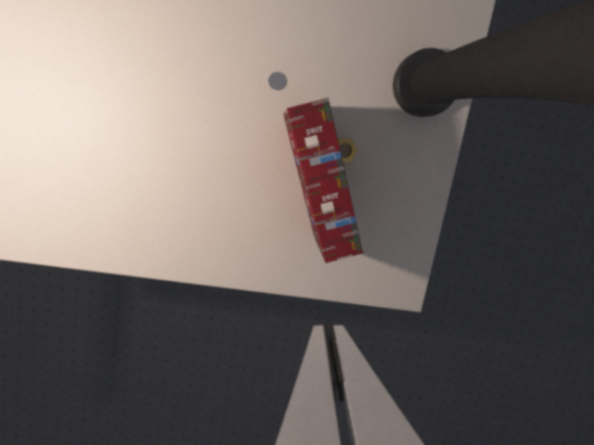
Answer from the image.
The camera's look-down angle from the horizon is 77 deg.
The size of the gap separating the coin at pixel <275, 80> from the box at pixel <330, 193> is 3.3cm.
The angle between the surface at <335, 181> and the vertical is 90 deg.
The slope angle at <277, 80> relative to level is 0 deg.
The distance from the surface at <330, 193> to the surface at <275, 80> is 19.8cm.
